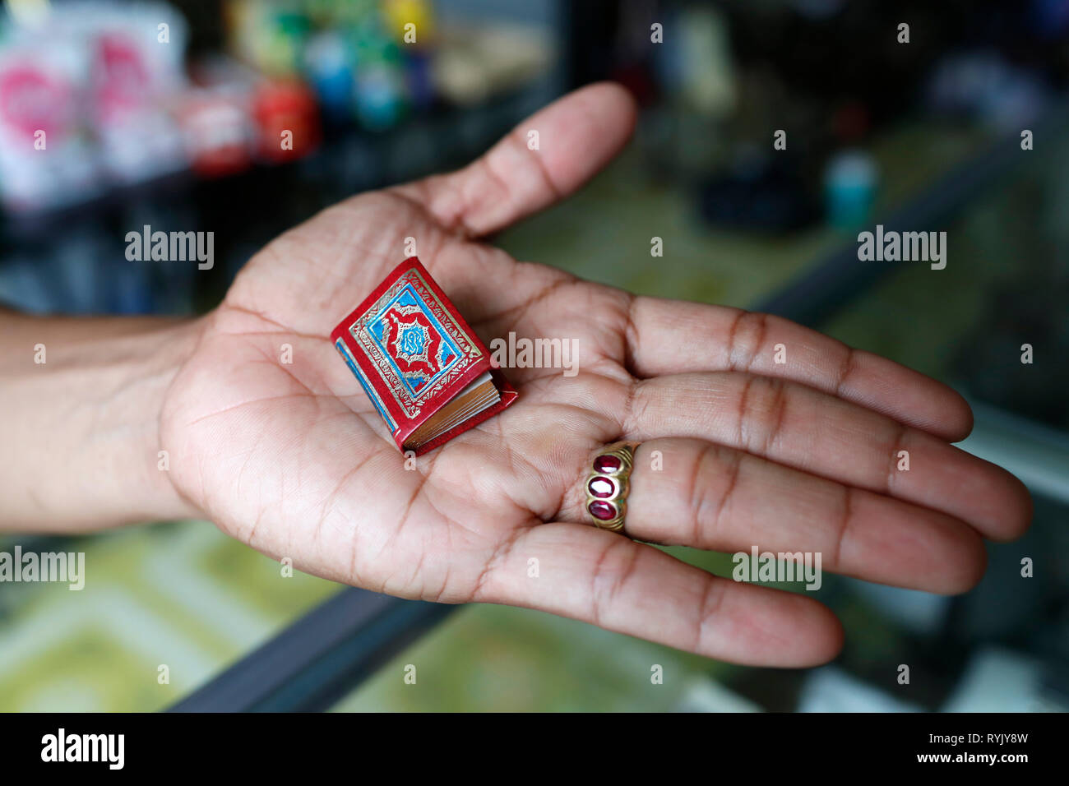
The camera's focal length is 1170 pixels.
the red book cover observed depth ... 268 millimetres.
the gold ring z distance from camera ... 242 millimetres.
the point at <417, 360> depth ... 267 millimetres.
the point at <675, 501> depth (from camera) ... 239 millimetres.
depth to the point at <381, 603> ... 245 millimetres.
